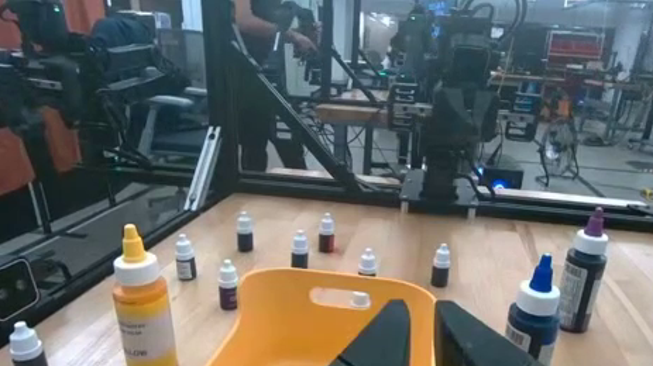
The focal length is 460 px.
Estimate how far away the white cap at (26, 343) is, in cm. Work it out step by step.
Physical size: about 2.5 cm
Opposite edges: (26, 324), (26, 359)
Size in pixels = 359 - 324 = 35 px
Distance from the camera = focal length * physical size / size in pixels = 460 * 2.5 / 35 = 32.9 cm
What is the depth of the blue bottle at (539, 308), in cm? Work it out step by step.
Physical size: about 2.9 cm
Opposite edges: (513, 304), (557, 311)
Size in pixels = sqrt((557 - 513)^2 + (311 - 304)^2) = 45 px
Distance from the camera = focal length * physical size / size in pixels = 460 * 2.9 / 45 = 29.6 cm
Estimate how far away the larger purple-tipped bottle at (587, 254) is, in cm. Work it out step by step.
Physical size: about 11.9 cm
Opposite edges: (568, 331), (599, 208)
Size in pixels = sqrt((599 - 568)^2 + (331 - 208)^2) = 127 px
Distance from the camera = focal length * physical size / size in pixels = 460 * 11.9 / 127 = 43.1 cm
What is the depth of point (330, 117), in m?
2.02
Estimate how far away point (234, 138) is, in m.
0.75
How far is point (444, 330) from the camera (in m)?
0.10
